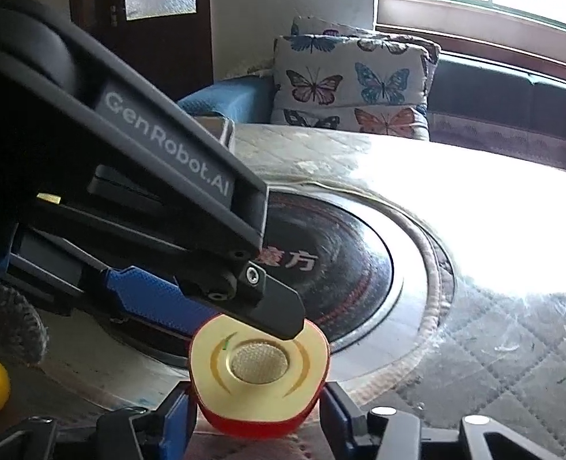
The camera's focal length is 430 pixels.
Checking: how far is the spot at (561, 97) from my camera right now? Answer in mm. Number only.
1562
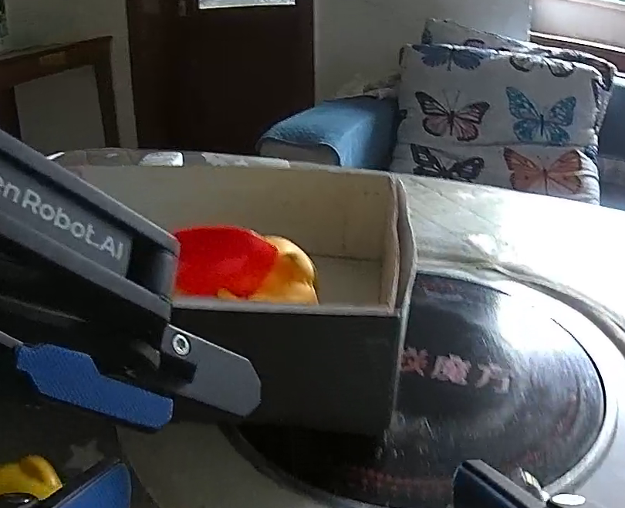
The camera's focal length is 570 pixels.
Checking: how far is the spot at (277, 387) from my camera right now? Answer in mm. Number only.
259
